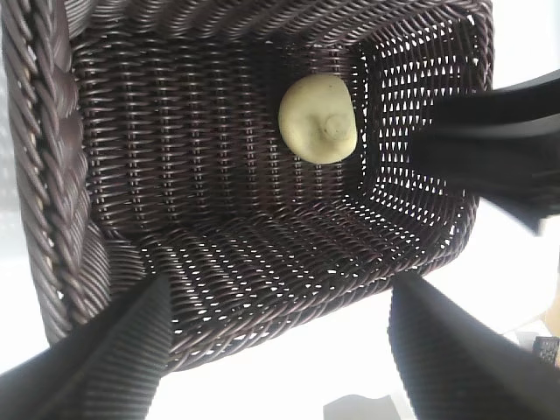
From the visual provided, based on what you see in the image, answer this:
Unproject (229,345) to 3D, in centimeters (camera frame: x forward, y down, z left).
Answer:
(21.6, 7.1, 2.7)

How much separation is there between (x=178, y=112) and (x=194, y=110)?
0.011 meters

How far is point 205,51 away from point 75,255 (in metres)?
0.156

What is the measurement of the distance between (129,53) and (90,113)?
4.0 centimetres

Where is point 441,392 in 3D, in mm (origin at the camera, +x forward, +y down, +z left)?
(98, 42, -33)

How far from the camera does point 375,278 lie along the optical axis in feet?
0.894

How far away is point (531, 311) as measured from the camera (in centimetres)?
70.4

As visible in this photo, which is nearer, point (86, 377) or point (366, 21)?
point (86, 377)

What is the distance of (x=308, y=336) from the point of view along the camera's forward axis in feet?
1.393

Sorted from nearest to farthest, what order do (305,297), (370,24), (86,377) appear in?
(86,377) < (305,297) < (370,24)

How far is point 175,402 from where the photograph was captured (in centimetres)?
34.9

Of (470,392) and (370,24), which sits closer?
(470,392)

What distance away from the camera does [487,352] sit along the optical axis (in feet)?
0.279

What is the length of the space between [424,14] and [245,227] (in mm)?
180

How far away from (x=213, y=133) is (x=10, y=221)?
127 mm

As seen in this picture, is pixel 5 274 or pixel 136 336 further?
pixel 5 274

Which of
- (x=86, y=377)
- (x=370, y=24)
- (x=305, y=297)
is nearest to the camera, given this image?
(x=86, y=377)

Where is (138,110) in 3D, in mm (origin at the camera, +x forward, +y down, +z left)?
(263, -50, 86)

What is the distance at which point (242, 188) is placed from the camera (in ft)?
1.024

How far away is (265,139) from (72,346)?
25.0cm

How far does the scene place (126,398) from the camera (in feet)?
0.258

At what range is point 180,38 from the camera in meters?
0.271

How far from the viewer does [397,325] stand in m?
0.120
